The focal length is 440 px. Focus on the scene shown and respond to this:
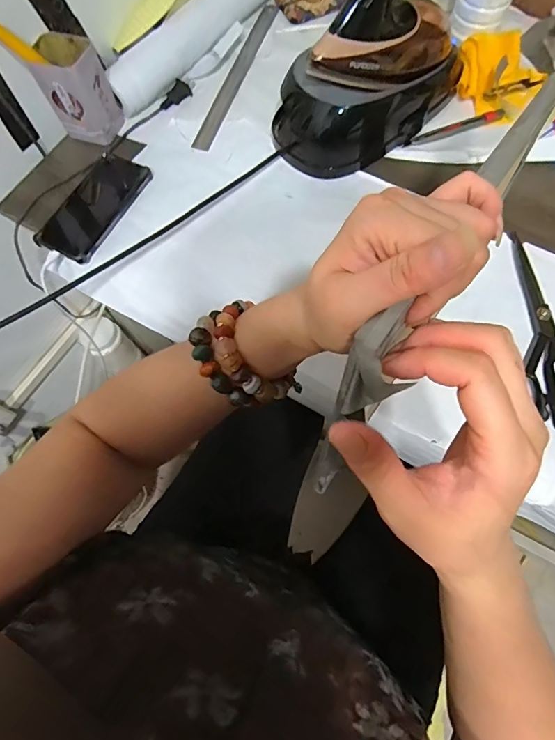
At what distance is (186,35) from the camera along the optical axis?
0.644 m

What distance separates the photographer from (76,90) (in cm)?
56.0

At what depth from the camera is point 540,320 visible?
1.617ft

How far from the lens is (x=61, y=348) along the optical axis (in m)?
0.882

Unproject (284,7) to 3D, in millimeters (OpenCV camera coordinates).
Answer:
(12, -601, 703)

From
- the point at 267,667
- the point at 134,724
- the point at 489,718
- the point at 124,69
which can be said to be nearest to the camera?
the point at 134,724

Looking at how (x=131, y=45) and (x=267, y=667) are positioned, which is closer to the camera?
(x=267, y=667)

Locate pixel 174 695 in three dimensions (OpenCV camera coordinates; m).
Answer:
(-0.051, 0.161, 0.226)

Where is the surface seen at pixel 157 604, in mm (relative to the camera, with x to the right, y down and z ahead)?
(-71, 139, 271)

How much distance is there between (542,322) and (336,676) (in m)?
0.422

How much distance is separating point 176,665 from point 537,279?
52.5cm

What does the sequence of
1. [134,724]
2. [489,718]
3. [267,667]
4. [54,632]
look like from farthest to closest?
[489,718]
[267,667]
[54,632]
[134,724]

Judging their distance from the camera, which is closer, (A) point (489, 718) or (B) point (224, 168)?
(A) point (489, 718)

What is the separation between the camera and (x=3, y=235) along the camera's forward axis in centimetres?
66.8

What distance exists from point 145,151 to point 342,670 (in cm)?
65.0

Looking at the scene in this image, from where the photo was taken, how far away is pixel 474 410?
0.181m

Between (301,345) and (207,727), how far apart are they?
194 millimetres

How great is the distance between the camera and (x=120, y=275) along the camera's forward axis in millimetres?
571

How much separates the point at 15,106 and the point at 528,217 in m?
0.691

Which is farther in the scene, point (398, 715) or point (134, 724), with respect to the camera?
point (398, 715)

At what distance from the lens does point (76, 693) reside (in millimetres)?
208

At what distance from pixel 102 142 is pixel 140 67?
0.121 m

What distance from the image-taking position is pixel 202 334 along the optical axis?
29.3 centimetres
